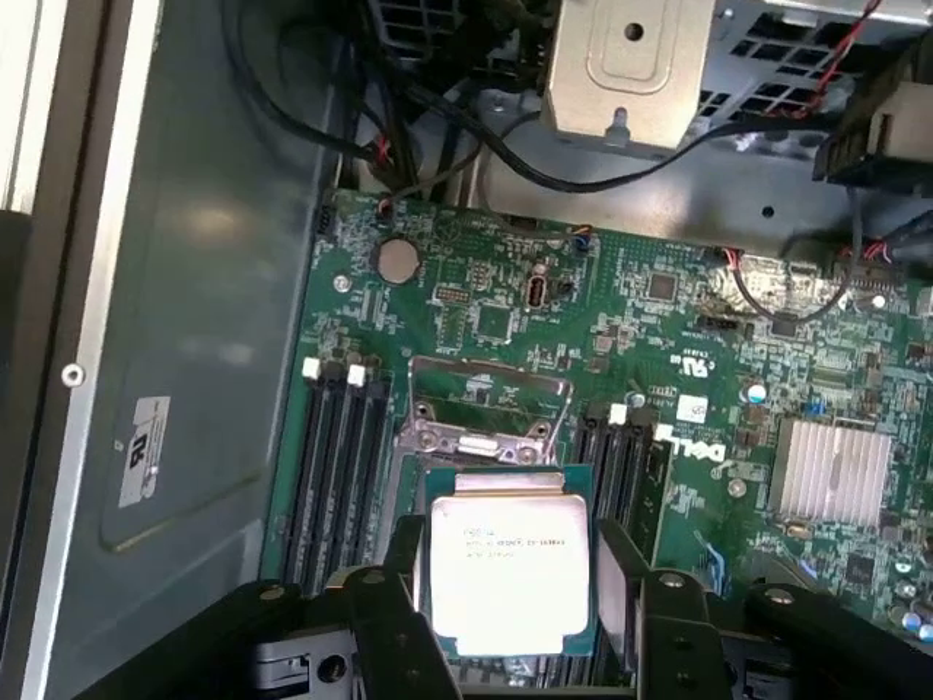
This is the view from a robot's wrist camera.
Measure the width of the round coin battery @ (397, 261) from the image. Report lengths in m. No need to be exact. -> 0.02m
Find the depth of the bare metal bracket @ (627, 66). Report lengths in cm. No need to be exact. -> Roughly 18cm.
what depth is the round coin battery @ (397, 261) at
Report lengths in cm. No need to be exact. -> Around 26cm.
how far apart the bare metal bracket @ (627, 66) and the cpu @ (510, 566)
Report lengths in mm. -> The distance is about 156mm.
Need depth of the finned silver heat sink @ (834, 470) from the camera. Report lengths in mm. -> Depth: 252mm.
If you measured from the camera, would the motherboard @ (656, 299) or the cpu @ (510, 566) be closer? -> Should be the cpu.
